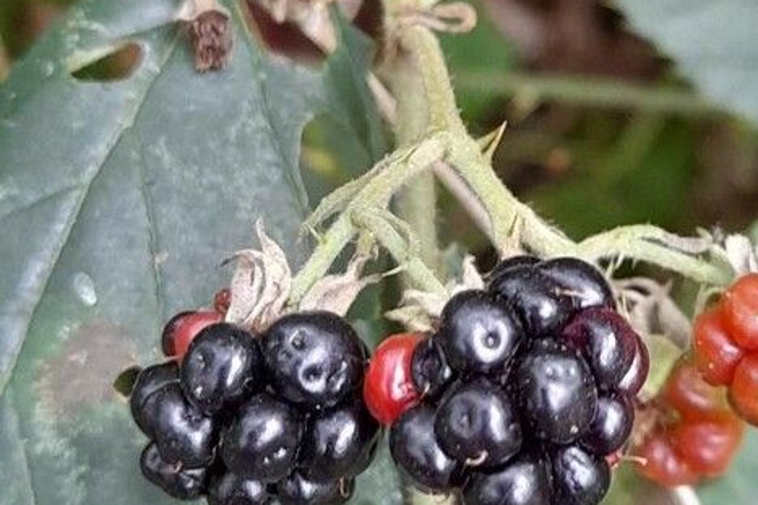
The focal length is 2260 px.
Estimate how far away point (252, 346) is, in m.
0.14
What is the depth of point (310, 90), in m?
0.18
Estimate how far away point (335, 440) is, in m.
0.14
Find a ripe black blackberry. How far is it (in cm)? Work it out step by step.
Position in the image: (521, 397)
Opposite edges: (460, 500), (593, 267)
Span in pixels = √((593 − 460)² + (500 − 267)²) = 268 px
Real span ≈ 1.6 cm
Distance from the camera = focal length × real span / span in pixels = 2260 × 1.6 / 268 = 13.5 cm
